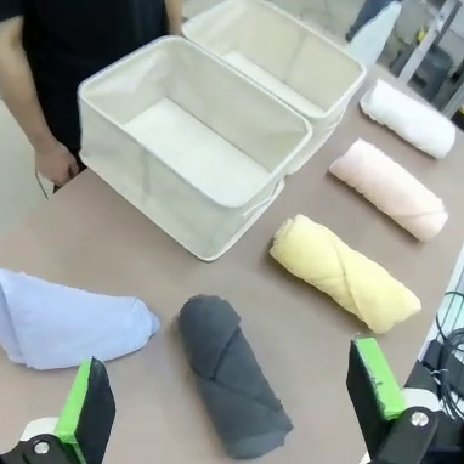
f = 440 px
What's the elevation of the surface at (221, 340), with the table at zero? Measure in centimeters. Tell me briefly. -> Its height is 7.2cm.
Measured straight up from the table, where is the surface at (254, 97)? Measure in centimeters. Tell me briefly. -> It's 11.9cm up.
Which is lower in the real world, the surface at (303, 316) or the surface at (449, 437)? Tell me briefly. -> The surface at (303, 316) is lower.
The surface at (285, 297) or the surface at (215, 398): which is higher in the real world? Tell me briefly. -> It's the surface at (215, 398).
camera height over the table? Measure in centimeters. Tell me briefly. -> It's 56.5cm up.
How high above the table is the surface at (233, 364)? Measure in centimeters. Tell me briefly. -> Its height is 7.1cm.
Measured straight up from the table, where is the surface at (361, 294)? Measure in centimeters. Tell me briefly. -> It's 6.2cm up.
